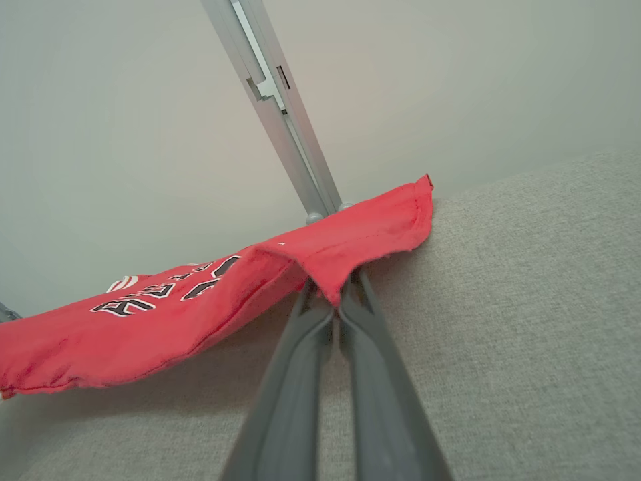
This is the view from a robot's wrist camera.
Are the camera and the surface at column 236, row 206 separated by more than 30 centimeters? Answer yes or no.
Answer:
yes
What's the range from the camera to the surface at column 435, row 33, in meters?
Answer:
Approximately 0.463 meters.
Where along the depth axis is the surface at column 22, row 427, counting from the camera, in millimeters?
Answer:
Depth: 265 millimeters.
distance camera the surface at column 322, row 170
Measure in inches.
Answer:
Estimated at 24.0 inches.
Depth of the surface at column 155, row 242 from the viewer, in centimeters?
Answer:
Its depth is about 74.6 centimeters.
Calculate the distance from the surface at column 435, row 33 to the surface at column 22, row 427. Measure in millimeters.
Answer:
approx 644 millimeters
